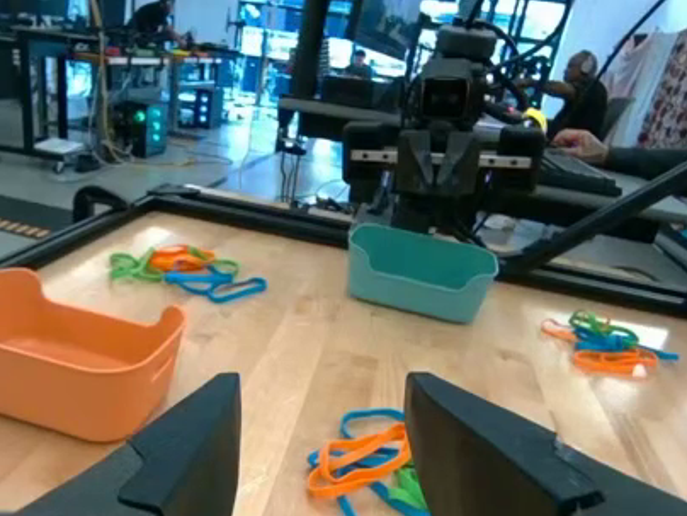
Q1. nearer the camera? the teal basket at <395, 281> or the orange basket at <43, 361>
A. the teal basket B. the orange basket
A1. B

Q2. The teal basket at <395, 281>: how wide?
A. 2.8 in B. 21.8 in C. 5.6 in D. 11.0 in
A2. C

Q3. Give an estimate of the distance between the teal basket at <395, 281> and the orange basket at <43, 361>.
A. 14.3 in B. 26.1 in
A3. A

